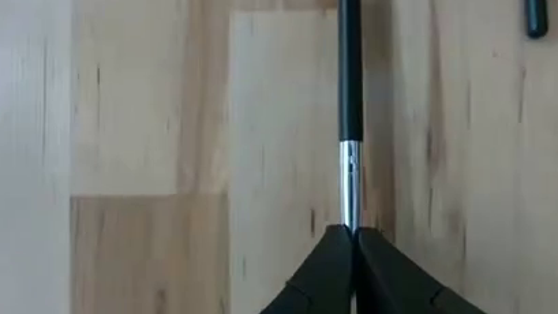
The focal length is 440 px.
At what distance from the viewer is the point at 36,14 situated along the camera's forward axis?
12.9cm

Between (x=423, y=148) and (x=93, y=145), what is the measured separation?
0.089 metres

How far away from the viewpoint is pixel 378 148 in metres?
0.115

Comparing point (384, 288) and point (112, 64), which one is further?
point (112, 64)

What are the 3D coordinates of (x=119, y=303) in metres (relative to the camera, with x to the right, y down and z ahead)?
(-0.043, 0.040, 0.121)

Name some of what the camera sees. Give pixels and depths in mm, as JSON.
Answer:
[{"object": "thin black-handled makeup brush", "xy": [348, 77], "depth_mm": 114}]

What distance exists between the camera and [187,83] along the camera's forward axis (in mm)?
123

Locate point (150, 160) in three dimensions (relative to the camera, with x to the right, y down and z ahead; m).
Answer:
(-0.034, 0.001, 0.123)

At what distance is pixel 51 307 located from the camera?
4.85 inches

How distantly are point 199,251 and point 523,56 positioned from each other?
0.100 meters

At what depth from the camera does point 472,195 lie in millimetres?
111

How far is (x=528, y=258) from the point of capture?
0.108 m

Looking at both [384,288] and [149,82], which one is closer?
[384,288]

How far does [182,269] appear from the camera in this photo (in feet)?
0.392

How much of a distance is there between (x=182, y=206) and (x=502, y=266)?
0.086 m

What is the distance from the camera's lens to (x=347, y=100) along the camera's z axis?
113 millimetres

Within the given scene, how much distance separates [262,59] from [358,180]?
4.1 centimetres
